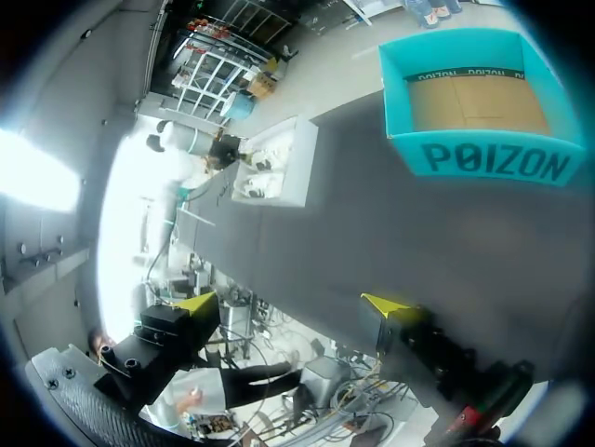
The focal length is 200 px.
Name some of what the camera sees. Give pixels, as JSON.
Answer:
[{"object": "teal box", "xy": [482, 164]}]

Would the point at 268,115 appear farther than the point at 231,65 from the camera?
No

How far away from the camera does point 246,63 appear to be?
2392mm

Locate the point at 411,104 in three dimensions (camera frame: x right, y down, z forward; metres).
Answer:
(0.298, -0.297, 0.353)

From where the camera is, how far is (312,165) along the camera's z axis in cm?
61.8

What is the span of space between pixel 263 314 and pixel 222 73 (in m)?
4.51

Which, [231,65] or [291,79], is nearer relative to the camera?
[291,79]

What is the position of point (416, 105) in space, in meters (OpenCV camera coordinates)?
(0.307, -0.292, 0.345)

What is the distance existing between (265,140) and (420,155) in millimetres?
663

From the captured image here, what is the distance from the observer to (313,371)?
96.3 centimetres

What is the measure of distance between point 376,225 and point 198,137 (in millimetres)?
634

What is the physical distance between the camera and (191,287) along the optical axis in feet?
10.72

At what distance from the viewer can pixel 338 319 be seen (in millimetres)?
449

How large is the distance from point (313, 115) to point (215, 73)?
230.8 centimetres

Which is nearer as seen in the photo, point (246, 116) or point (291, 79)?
point (291, 79)

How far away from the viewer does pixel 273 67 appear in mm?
2511

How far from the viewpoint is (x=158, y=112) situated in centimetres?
341.6

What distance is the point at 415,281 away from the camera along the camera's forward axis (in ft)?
1.07
